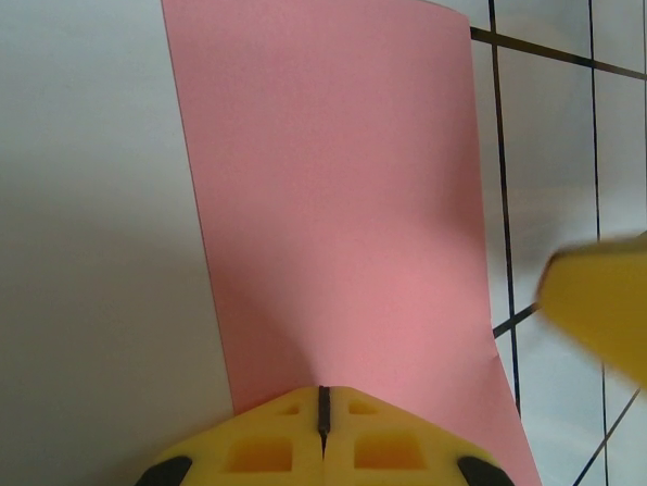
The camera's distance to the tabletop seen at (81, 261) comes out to 5.8 cm.
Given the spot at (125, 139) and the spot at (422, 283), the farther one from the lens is the spot at (422, 283).
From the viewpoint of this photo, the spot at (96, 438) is 6.0 cm away.
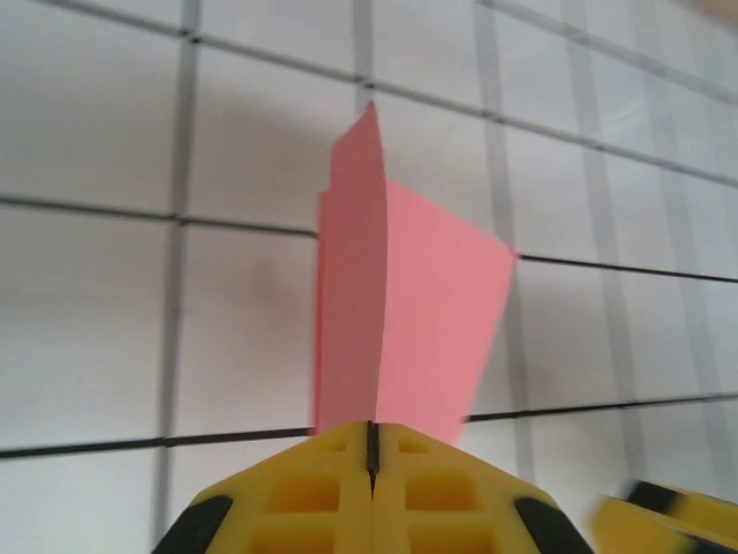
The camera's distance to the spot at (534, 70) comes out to 34.6 cm.
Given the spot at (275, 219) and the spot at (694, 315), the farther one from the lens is the spot at (694, 315).
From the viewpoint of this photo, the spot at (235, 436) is 20.6 cm away.
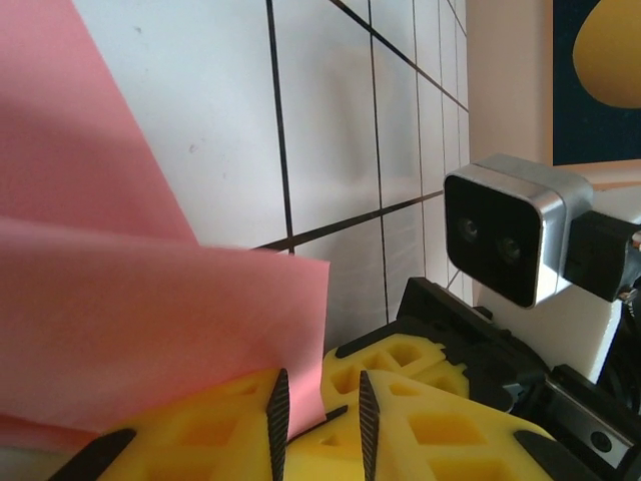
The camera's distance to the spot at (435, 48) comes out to 36.6 cm.
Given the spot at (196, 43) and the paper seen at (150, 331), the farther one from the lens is the spot at (196, 43).
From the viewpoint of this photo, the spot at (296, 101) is 14.8 cm away.
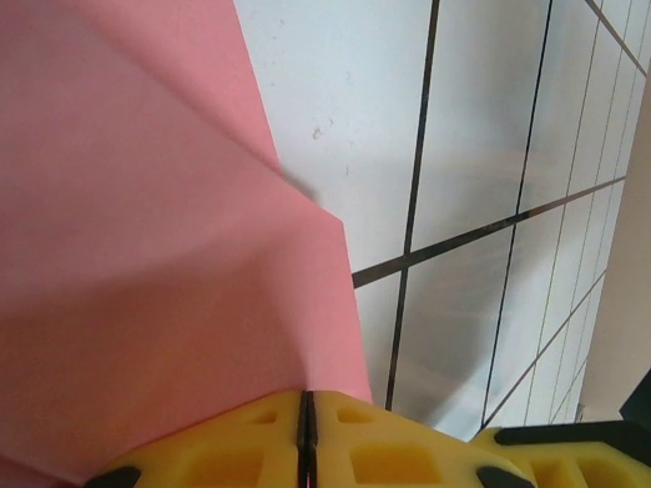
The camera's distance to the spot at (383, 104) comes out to 10.7 cm.
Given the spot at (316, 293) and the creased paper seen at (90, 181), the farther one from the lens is the spot at (316, 293).
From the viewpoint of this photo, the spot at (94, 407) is 6.0 cm away.
